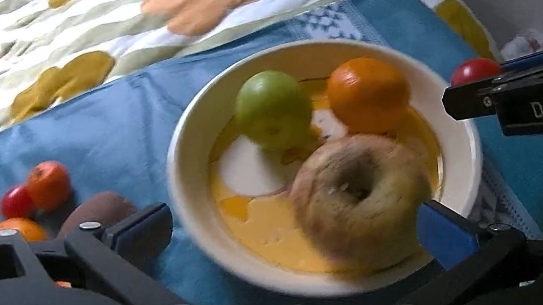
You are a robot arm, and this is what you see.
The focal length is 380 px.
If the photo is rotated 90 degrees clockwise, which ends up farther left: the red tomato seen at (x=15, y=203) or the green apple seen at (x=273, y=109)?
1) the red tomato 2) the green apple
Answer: 1) the red tomato
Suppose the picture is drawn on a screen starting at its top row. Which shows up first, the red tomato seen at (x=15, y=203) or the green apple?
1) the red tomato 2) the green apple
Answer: 2) the green apple
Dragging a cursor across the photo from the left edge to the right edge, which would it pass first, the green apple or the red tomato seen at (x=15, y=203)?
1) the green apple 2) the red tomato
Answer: 2) the red tomato
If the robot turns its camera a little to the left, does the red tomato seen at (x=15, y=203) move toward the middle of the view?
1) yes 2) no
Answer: 1) yes
